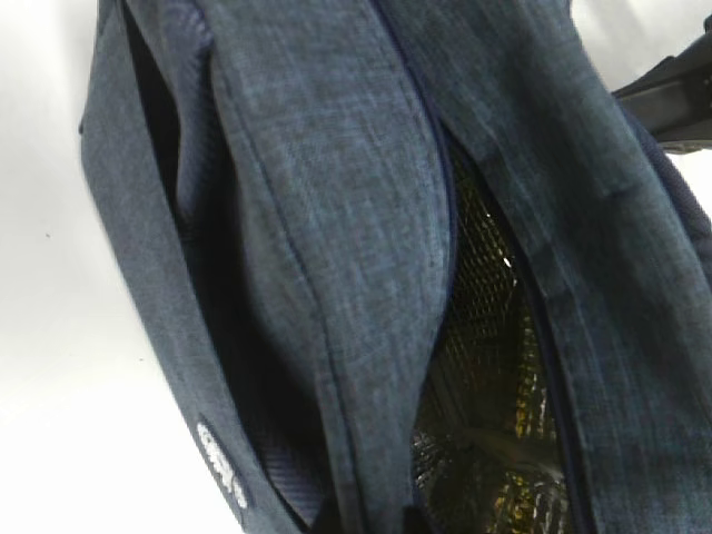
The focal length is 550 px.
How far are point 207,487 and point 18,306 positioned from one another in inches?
5.28

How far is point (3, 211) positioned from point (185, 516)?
182 millimetres

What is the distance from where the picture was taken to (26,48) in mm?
283

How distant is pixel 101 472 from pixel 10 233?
0.13 metres

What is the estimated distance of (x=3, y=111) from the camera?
0.921ft

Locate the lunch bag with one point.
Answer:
[335, 223]

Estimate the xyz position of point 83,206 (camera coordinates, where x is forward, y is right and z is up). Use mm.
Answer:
(286, -141, 22)

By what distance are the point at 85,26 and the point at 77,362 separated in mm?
172

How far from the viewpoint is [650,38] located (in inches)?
15.75

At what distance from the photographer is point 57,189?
0.927 feet

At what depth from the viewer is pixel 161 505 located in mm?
286

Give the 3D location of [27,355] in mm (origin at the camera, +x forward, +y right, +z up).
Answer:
(275, -163, -53)

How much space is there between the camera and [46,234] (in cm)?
28.0

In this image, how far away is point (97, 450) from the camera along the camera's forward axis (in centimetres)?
28.0

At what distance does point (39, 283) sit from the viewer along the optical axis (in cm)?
27.8
